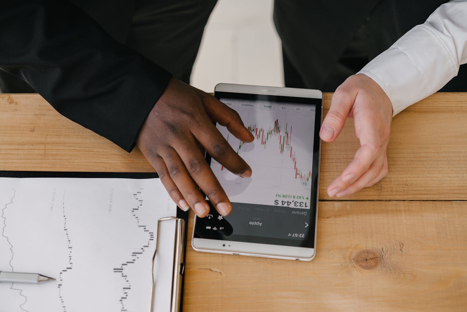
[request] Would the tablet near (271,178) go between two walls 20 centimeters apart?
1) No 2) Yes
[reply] 2)
